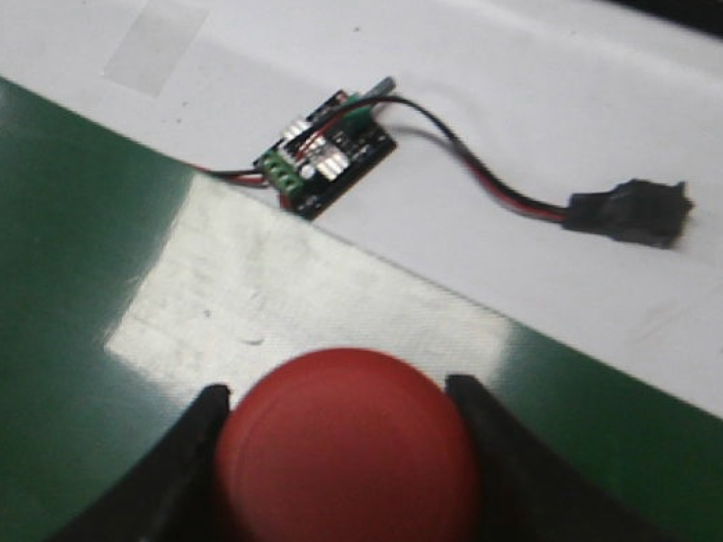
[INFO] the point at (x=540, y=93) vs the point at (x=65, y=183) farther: the point at (x=540, y=93)
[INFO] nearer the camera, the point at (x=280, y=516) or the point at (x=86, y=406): the point at (x=280, y=516)
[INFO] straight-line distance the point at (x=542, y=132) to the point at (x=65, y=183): 7 inches
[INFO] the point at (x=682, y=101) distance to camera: 11 inches
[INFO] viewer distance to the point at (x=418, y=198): 10 inches
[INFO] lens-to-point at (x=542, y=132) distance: 11 inches
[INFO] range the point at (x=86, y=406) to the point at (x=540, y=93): 8 inches
